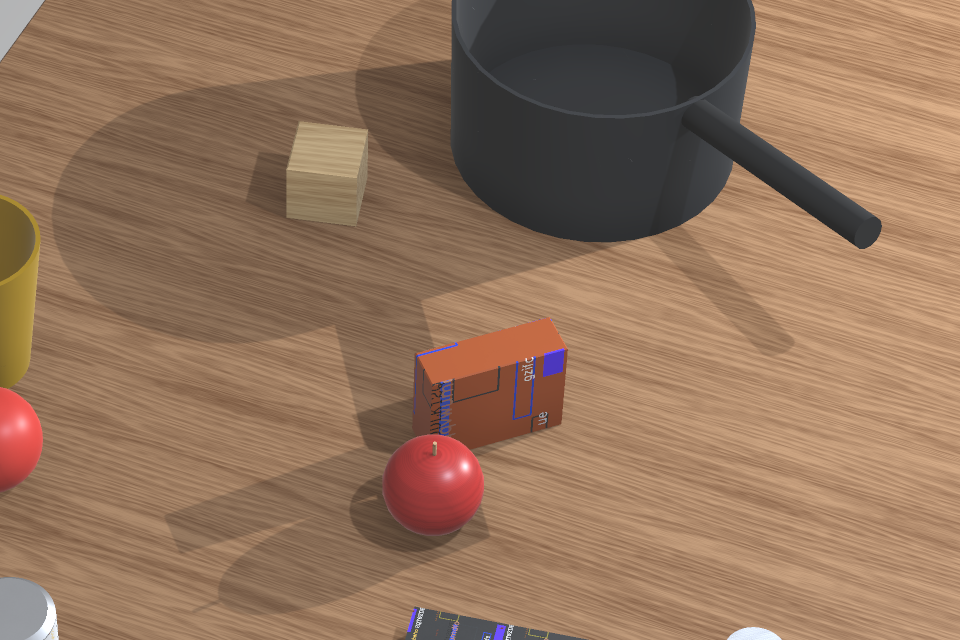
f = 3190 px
<question>How far is the block at pixel (327,173) from me, looking through this camera (m)?</question>
<answer>about 2.08 meters</answer>
<question>The box at pixel (491,385) and the pot at pixel (616,154): distance (m)?</question>
<answer>about 0.20 meters</answer>
<question>Tell me how far into the scene the pot at pixel (616,154) sits, measured from the camera. Report lengths in m.</question>
<answer>about 2.05 meters</answer>
<question>Which one's further back, the box at pixel (491,385) or the spot at pixel (953,29)?</question>
<answer>the spot at pixel (953,29)</answer>
<question>The spot at pixel (548,54) is how far from the camera (m)?</question>
<answer>about 2.23 meters</answer>
<question>which one closer to camera, the spot at pixel (816,77) or the spot at pixel (809,610)?</question>
<answer>the spot at pixel (809,610)</answer>
